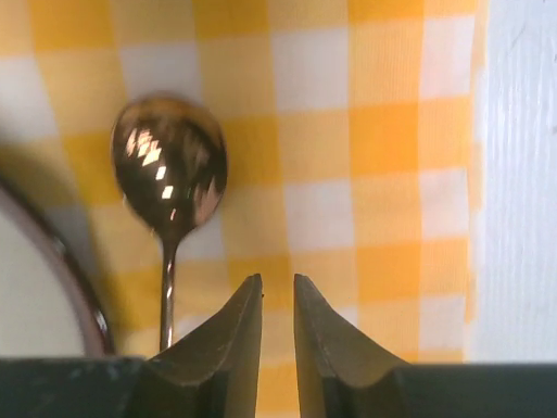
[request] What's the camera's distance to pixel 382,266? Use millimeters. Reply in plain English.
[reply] Relative to the camera, pixel 382,266 sits at a depth of 168 mm.
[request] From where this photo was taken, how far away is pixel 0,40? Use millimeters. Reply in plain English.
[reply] Relative to the camera, pixel 0,40 sits at a depth of 139 mm.
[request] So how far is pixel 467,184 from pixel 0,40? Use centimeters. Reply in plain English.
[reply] From pixel 467,184 to pixel 0,40 it is 16.9 cm.
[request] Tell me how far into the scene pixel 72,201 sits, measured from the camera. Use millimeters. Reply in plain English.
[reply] From the viewpoint of this photo, pixel 72,201 is 154 mm away.
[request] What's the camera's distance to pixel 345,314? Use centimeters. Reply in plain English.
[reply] Pixel 345,314 is at a depth of 17.3 cm.
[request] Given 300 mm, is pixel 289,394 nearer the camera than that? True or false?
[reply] True.
